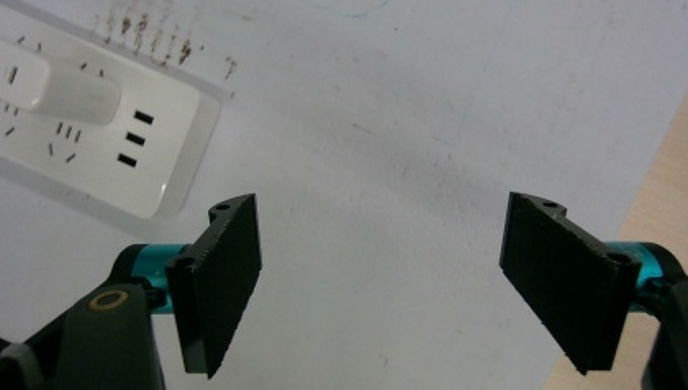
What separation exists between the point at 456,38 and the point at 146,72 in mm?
195

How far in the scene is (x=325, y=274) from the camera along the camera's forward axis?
0.24 metres

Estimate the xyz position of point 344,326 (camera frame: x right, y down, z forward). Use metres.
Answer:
(0.001, 0.090, 0.242)

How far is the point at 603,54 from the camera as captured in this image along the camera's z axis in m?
0.23

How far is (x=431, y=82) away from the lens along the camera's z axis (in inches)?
9.21

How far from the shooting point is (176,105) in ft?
0.70

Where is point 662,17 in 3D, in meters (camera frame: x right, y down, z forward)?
(0.202, -0.113, 0.226)

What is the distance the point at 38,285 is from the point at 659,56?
0.45m

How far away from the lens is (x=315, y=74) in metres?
0.24

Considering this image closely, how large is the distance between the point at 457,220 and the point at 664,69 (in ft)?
0.53

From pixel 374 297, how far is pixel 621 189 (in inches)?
6.94

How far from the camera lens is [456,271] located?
0.24 metres

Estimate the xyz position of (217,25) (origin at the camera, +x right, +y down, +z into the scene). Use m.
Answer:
(-0.086, -0.115, 0.240)

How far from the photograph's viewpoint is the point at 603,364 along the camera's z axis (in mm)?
73

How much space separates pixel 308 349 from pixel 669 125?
279 mm

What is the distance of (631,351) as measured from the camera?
235 millimetres

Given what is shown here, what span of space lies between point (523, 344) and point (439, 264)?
0.08 metres

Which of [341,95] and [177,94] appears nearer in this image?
[177,94]

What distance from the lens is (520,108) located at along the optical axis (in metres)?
0.23

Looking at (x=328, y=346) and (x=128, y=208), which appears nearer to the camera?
(x=128, y=208)
